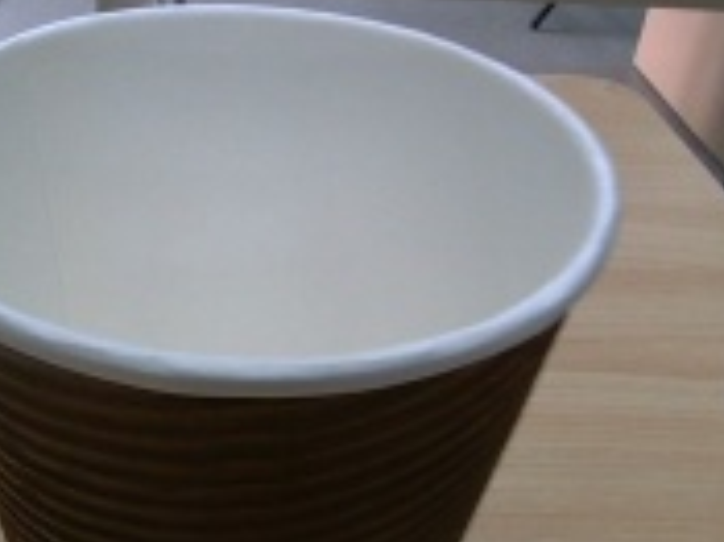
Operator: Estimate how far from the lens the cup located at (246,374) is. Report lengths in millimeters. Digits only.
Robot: 76
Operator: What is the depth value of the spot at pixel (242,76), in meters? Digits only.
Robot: 0.142
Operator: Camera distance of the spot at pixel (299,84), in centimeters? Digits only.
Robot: 14.3
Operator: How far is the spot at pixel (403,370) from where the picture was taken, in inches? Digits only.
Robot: 3.2
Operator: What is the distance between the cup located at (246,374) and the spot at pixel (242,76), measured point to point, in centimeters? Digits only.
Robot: 7.8
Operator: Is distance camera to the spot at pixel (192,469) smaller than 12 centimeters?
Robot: yes
